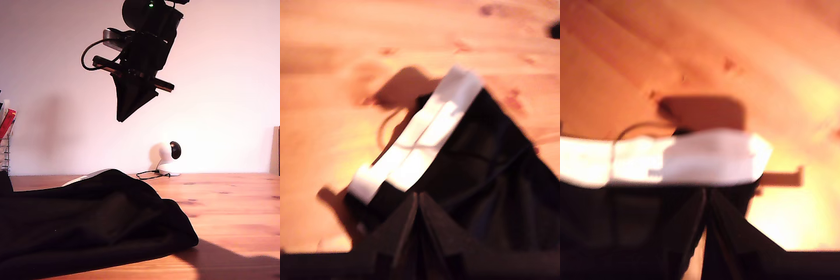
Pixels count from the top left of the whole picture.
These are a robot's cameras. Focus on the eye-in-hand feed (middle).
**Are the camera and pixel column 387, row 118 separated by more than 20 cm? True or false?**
True

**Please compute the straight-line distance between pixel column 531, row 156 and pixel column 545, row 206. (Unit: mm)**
69 mm

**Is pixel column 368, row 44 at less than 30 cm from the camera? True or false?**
False

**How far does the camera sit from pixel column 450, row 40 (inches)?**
18.5 in

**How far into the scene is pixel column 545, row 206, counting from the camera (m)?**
0.360 m

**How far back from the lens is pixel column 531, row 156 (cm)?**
37.3 cm

